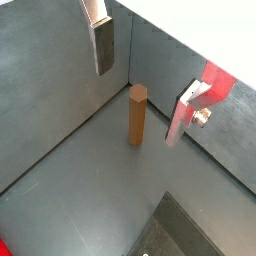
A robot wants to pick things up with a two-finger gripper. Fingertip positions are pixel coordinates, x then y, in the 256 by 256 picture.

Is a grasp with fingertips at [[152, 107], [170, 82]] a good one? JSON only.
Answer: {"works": false, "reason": "finger_hits_object"}

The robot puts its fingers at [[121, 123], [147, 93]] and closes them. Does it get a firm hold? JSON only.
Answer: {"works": true}

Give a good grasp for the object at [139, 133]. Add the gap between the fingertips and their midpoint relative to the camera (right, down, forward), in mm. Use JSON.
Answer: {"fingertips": [[122, 107], [151, 111]], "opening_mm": 52, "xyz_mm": [22, -27, 282]}

